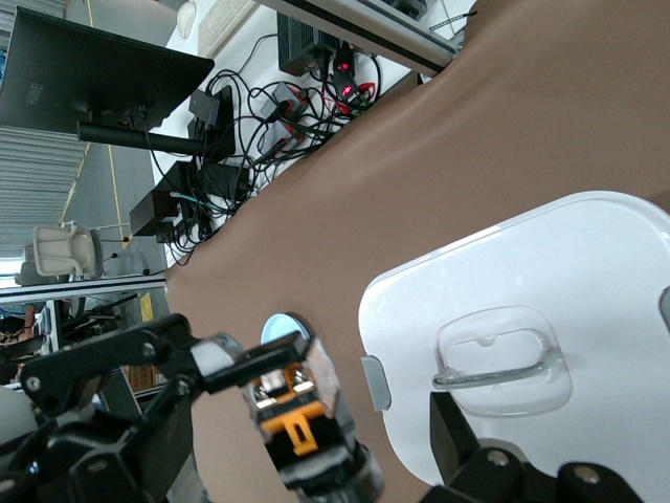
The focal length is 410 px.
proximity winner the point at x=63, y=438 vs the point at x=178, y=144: the point at x=63, y=438
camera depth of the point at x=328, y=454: 16.5 centimeters
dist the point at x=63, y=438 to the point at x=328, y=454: 12.2 centimeters
